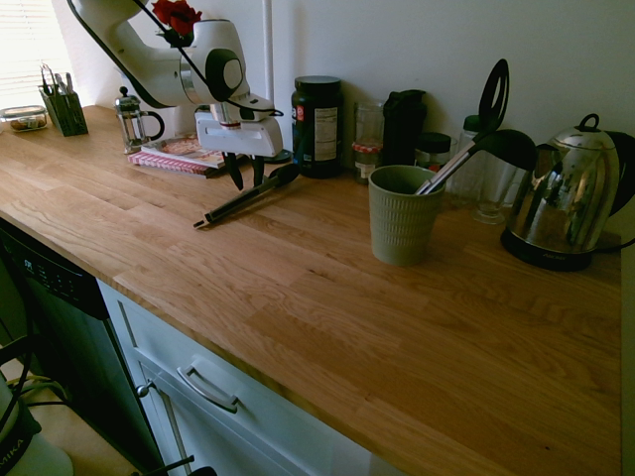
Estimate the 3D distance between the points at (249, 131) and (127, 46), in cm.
26.0
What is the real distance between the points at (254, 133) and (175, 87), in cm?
18.0
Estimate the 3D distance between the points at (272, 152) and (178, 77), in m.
0.22
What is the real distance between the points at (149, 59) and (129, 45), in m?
0.05
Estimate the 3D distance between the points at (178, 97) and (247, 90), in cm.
14.9
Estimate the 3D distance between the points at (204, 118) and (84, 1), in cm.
35.9
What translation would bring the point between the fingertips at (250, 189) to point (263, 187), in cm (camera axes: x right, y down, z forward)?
3.2, -0.2, -1.8
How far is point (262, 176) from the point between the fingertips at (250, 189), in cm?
5.8
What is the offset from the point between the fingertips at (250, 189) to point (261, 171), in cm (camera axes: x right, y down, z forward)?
3.3, -3.5, -5.1
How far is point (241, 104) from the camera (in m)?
0.76
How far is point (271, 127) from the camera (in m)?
0.77
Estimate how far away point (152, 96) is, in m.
0.68
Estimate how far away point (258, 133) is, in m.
0.79
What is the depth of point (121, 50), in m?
0.59
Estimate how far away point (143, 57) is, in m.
0.64
